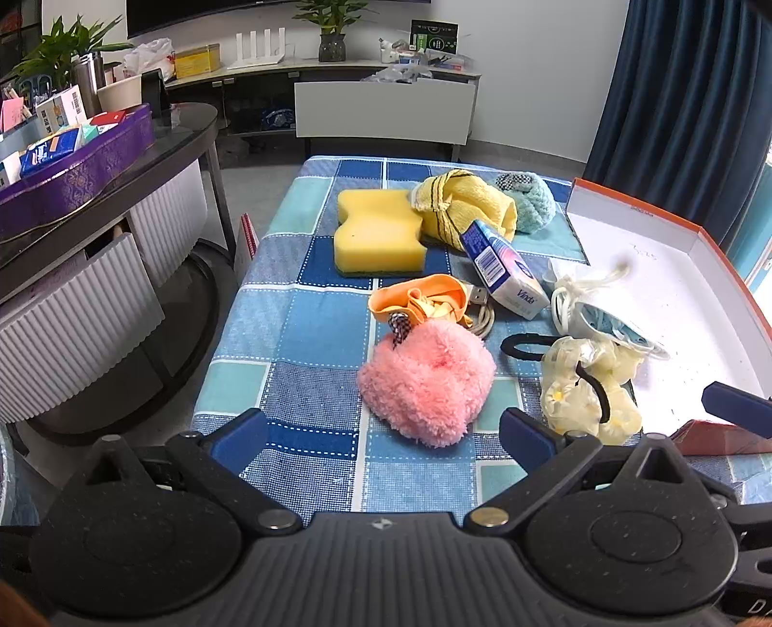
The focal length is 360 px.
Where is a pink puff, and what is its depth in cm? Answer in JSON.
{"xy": [427, 386], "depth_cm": 15.7}
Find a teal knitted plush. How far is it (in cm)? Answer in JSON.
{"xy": [526, 188], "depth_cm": 29.1}
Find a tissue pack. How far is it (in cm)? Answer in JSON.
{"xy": [500, 264], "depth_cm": 21.6}
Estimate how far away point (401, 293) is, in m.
0.186
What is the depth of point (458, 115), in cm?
101.1
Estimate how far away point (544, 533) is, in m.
0.052
